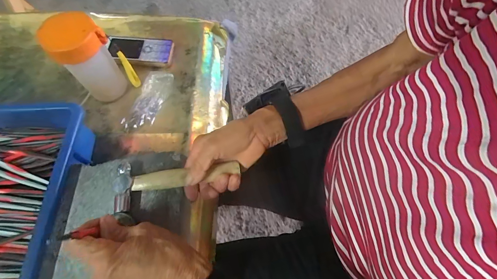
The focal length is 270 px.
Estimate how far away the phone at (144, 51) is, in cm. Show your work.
Edges: (107, 49), (172, 53)
Actual span across the line of sight: about 11.7 cm
Apparent span = sqrt((172 - 107)^2 + (53 - 49)^2) = 65 px
Depth = focal length * actual span / apparent span = 270 * 11.7 / 65 = 48.6 cm
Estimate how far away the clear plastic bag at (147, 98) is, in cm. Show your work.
Edges: (166, 71), (131, 132)
Actual span across the line of sight: about 11.4 cm
Apparent span = sqrt((166 - 131)^2 + (132 - 71)^2) = 70 px
Depth = focal length * actual span / apparent span = 270 * 11.4 / 70 = 44.0 cm
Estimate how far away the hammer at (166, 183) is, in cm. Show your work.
Edges: (117, 172), (240, 171)
Actual span across the line of sight: about 14.8 cm
Apparent span = sqrt((240 - 117)^2 + (172 - 171)^2) = 123 px
Depth = focal length * actual span / apparent span = 270 * 14.8 / 123 = 32.5 cm
